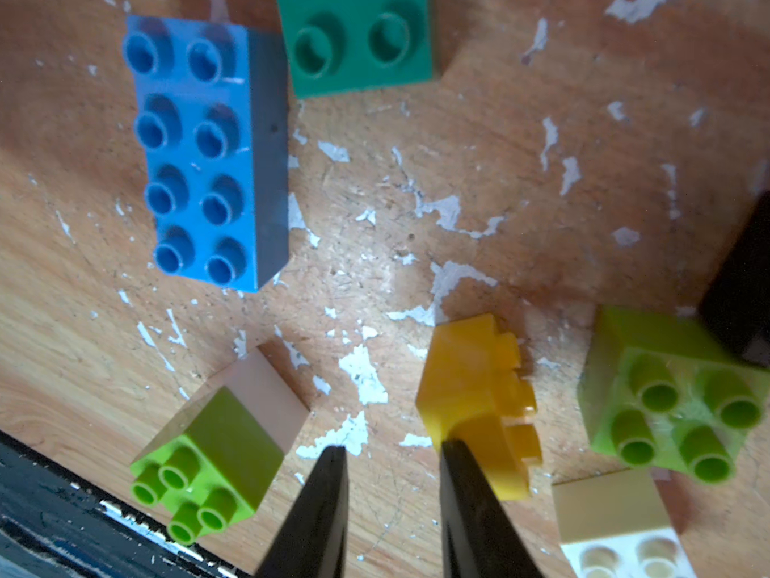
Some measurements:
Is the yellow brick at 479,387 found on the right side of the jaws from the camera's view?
yep

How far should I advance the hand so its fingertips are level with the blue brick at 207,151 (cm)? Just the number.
3.4

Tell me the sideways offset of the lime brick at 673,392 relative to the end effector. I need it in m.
right 0.066

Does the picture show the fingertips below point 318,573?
nope

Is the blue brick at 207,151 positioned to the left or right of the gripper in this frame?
left

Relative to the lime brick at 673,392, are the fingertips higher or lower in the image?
lower

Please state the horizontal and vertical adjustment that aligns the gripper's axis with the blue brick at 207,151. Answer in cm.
left 4.8 / up 6.5

